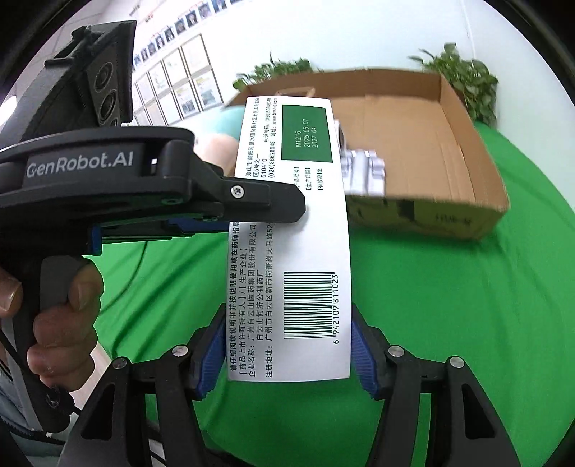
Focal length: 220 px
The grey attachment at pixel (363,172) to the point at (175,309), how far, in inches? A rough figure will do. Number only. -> 12
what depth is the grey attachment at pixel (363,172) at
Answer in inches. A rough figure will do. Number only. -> 10
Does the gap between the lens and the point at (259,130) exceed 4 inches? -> yes
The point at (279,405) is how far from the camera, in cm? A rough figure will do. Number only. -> 15
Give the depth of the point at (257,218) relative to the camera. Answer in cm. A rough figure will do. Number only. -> 10
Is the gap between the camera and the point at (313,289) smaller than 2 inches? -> no
